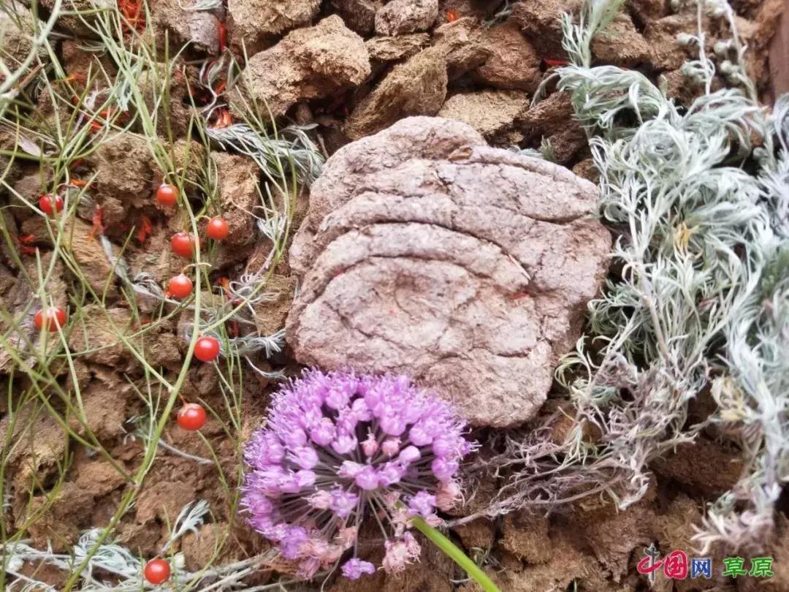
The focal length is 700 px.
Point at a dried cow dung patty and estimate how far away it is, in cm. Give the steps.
Location: (447, 267)
Opposite edges: (301, 229), (587, 300)
Size in pixels = sqrt((587 - 301)^2 + (300 - 229)^2) = 295 px
Real size ≈ 7.4 cm
Distance = focal length * real size / size in pixels = 700 * 7.4 / 295 = 17.6 cm
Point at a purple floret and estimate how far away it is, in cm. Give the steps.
Location: (351, 468)
Opposite edges: (247, 512), (462, 421)
Size in pixels = sqrt((462 - 247)^2 + (512 - 421)^2) = 233 px
Real size ≈ 5.4 cm
Distance = focal length * real size / size in pixels = 700 * 5.4 / 233 = 16.2 cm
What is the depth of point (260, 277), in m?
0.191
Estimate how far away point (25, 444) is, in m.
0.174
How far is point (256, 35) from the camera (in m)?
0.195
